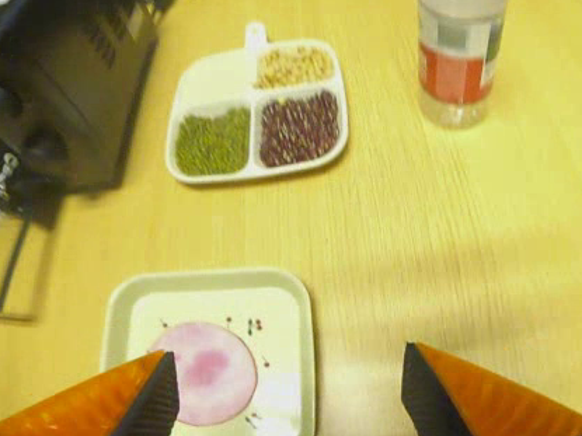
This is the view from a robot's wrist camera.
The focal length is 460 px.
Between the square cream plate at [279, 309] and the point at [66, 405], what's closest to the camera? the point at [66, 405]
